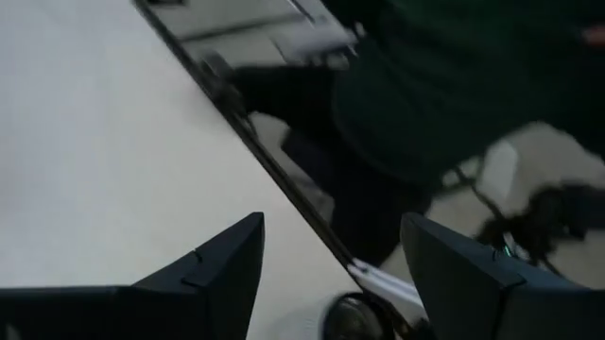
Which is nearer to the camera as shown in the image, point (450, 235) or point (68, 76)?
point (450, 235)

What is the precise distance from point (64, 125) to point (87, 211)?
118mm

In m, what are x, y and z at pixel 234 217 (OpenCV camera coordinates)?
(-0.087, 0.055, 0.380)

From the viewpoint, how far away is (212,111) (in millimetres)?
458

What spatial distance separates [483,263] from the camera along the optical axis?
0.067m

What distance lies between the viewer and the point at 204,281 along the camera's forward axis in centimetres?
6.0

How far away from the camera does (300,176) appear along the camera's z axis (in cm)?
45.9

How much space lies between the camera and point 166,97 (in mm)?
438

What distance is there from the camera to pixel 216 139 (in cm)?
43.4

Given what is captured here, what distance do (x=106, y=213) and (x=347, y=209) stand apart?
307 millimetres

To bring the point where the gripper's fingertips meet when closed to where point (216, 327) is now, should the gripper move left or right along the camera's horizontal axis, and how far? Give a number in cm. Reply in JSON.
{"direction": "left", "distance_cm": 2.9}

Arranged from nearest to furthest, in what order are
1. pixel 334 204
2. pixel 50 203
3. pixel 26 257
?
pixel 26 257
pixel 50 203
pixel 334 204

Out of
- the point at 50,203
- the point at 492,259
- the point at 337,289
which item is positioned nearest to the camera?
the point at 492,259

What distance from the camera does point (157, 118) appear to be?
0.413 m

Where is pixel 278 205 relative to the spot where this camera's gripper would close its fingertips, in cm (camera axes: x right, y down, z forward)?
(-4.6, 2.4, 30.5)

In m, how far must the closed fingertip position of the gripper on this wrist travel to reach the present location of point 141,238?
0.287

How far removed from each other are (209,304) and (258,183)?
364 mm

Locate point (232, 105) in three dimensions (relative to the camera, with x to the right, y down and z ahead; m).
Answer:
(-0.113, -0.105, 0.474)

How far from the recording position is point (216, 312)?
0.210 ft

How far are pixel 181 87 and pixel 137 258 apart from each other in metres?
0.263

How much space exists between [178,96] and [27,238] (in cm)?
24.9

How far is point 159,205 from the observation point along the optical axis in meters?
0.350

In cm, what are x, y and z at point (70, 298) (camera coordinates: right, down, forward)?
(-2.7, 1.5, 3.5)

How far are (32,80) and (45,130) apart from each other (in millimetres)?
79

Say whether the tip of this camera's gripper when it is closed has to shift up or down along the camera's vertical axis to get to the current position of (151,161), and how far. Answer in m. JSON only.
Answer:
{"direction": "up", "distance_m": 0.034}

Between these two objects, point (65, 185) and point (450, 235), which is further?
point (65, 185)

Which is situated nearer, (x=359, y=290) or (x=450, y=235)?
(x=450, y=235)
